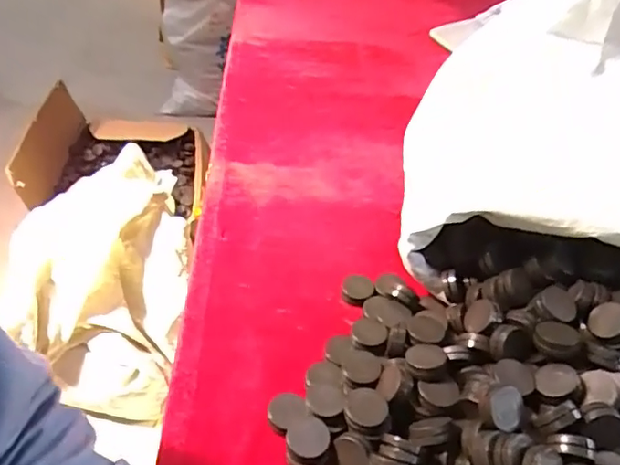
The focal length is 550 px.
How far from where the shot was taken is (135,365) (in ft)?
3.629

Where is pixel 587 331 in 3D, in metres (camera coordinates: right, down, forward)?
(0.240, 0.085, 0.476)

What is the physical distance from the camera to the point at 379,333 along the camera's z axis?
0.504 m

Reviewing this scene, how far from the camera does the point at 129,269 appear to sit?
1140 mm

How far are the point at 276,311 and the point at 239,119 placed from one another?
1.160 ft

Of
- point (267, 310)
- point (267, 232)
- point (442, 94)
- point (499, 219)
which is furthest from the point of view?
point (442, 94)

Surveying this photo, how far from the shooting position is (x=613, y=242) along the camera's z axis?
0.471 m

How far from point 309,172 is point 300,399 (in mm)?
350

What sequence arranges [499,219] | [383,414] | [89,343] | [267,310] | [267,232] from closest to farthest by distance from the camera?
[383,414], [499,219], [267,310], [267,232], [89,343]

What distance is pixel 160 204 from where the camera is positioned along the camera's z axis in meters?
1.143

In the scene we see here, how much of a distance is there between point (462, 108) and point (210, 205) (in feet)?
1.104

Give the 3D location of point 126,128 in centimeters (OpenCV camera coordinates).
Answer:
(-55.0, -31.2, 164.4)

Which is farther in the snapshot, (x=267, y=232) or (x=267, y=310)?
(x=267, y=232)

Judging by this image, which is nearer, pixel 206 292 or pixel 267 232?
pixel 206 292

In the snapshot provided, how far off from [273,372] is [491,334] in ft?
0.636

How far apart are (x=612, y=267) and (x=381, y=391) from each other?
23.9 centimetres

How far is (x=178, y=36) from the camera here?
1.937 m

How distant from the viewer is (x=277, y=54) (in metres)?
0.953

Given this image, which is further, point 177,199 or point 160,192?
point 177,199

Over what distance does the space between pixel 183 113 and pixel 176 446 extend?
1.766 meters

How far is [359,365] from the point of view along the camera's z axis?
481mm

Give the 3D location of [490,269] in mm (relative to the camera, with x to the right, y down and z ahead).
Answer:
(172, 36, 523)

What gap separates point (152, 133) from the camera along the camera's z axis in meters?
1.593
